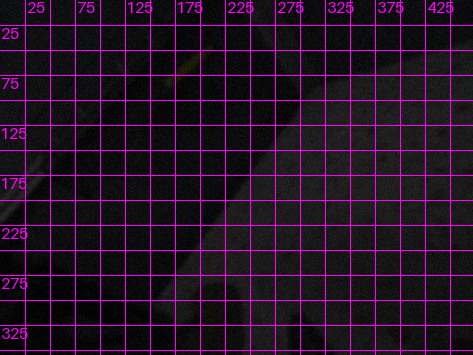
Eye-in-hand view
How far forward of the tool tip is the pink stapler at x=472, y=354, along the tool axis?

28 mm.

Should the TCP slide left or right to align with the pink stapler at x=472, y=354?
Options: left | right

right

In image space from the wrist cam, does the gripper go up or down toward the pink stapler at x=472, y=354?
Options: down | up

down

